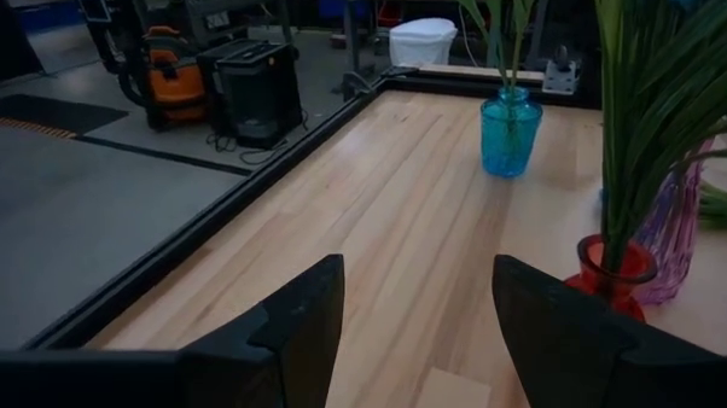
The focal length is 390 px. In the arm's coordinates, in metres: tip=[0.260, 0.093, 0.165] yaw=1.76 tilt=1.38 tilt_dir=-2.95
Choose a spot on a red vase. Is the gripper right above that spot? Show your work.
Red vase: at (599, 283)
Spot straight below the gripper: below the picture
Error right in the picture ≈ 0.095 m
Error up in the picture ≈ 0.066 m
Picture right, in the arm's axes = (cos(yaw), sin(yaw)) = (cos(1.76), sin(1.76)) = (-0.188, 0.982)
Picture up, in the arm's axes = (-sin(yaw), cos(yaw)) = (-0.982, -0.188)
Move = error right × picture right + error up × picture up = 0.095 × (-0.188, 0.982) + 0.066 × (-0.982, -0.188) = (-0.083, 0.081) m
New position = tip + move = (0.260, 0.093) + (-0.083, 0.081) = (0.177, 0.174) m
Length of the move = √((-0.083)² + 0.081²) = 0.116 m
Lined up (within 0.02 m)? 0.116 ≥ 0.02, so no
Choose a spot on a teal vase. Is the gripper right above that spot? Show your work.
Teal vase: at (511, 115)
Spot straight below the gripper: below the picture
Error right in the picture ≈ 0.125 m
Error up in the picture ≈ 0.343 m
Picture right, in the arm's axes = (cos(yaw), sin(yaw)) = (cos(1.76), sin(1.76)) = (-0.188, 0.982)
Picture up, in the arm's axes = (-sin(yaw), cos(yaw)) = (-0.982, -0.188)
Move = error right × picture right + error up × picture up = 0.125 × (-0.188, 0.982) + 0.343 × (-0.982, -0.188) = (-0.360, 0.058) m
New position = tip + move = (0.260, 0.093) + (-0.360, 0.058) = (-0.100, 0.151) m
Length of the move = √((-0.360)² + 0.058²) = 0.365 m
Lined up (within 0.02 m)? 0.365 ≥ 0.02, so no
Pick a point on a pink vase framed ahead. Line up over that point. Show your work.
Pink vase framed ahead: at (667, 232)
Spot straight below the gripper: below the picture
Error right in the picture ≈ 0.185 m
Error up in the picture ≈ 0.144 m
Picture right, in the arm's axes = (cos(yaw), sin(yaw)) = (cos(1.76), sin(1.76)) = (-0.188, 0.982)
Picture up, in the arm's axes = (-sin(yaw), cos(yaw)) = (-0.982, -0.188)
Move = error right × picture right + error up × picture up = 0.185 × (-0.188, 0.982) + 0.144 × (-0.982, -0.188) = (-0.176, 0.155) m
New position = tip + move = (0.260, 0.093) + (-0.176, 0.155) = (0.084, 0.248) m
Length of the move = √((-0.176)² + 0.155²) = 0.235 m
Lined up to begin with (within 0.02 m)? 0.235 ≥ 0.02, so no
